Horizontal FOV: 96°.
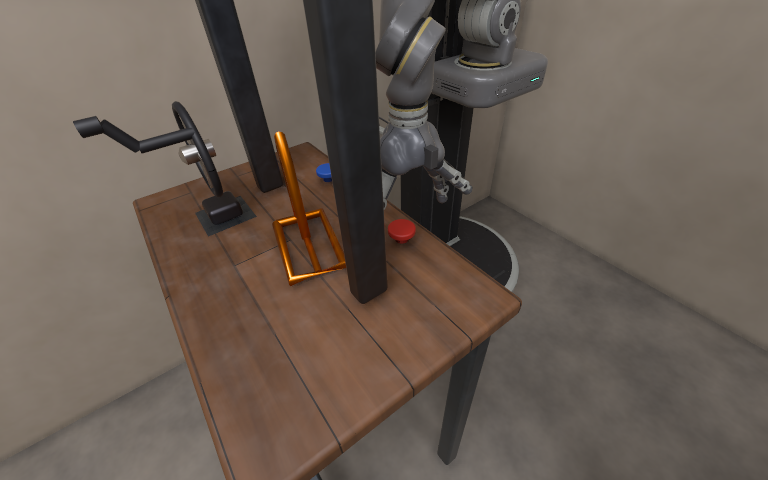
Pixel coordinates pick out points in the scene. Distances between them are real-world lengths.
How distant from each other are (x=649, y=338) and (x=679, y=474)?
19.99 inches

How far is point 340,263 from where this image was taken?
653 mm

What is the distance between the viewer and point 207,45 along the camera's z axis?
0.930 meters

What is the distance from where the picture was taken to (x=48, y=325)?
1055 millimetres

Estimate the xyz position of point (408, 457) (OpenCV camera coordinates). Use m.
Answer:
(0.081, 0.715, 1.149)

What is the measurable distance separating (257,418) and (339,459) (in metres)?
0.842

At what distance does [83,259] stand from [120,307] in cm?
21.9

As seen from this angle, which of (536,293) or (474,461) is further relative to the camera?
(536,293)

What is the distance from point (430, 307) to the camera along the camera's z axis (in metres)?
0.590

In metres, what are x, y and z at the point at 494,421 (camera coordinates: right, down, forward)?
(0.386, 0.634, 1.221)

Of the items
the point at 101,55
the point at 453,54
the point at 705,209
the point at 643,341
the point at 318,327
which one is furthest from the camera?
the point at 643,341

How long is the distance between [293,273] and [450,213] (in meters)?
0.892

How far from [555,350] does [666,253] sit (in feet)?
2.196

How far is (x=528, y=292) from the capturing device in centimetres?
163.8

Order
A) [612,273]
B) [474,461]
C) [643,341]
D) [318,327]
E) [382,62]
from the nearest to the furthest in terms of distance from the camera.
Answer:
1. [382,62]
2. [318,327]
3. [474,461]
4. [643,341]
5. [612,273]

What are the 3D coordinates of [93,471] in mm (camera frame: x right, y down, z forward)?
(-962, 767, 1157)

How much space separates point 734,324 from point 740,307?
9.0cm

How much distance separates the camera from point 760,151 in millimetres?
1150

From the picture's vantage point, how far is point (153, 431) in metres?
1.243

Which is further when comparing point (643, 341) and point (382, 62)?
point (643, 341)

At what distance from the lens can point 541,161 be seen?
1.823m

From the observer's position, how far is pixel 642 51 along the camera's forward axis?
1288 millimetres

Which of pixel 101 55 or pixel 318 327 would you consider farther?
pixel 101 55
